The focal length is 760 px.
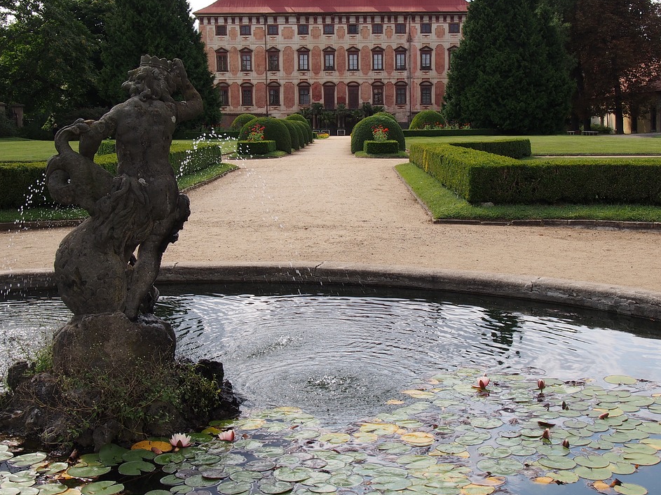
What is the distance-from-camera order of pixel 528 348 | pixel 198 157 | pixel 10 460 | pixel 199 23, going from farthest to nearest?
1. pixel 199 23
2. pixel 198 157
3. pixel 528 348
4. pixel 10 460

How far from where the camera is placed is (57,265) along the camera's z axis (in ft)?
14.2

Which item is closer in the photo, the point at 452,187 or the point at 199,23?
the point at 452,187

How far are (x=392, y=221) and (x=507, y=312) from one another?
5.77m

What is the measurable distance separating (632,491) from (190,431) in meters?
2.20

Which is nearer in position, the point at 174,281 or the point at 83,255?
the point at 83,255

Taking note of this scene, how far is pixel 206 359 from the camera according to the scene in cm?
464

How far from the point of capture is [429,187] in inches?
605

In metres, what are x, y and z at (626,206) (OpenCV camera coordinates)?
(4.75, -0.65, 12.03)

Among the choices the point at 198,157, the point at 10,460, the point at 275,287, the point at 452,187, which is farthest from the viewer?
the point at 198,157

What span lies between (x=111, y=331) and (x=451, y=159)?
10.8 m

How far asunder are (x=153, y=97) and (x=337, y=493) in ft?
8.61

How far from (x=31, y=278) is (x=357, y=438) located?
4.58 metres

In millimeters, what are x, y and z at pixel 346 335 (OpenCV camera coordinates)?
(125, 670, 5824)

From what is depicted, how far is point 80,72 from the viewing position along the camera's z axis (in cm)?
4054

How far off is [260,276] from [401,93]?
56.6 m

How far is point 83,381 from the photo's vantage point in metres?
4.02

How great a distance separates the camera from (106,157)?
14257 mm

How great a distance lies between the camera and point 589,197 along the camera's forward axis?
491 inches

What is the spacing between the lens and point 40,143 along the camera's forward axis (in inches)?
1103

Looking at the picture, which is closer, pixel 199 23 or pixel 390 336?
pixel 390 336

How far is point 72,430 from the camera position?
382cm

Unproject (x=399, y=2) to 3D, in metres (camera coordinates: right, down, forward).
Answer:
(5.57, -19.88, 61.20)
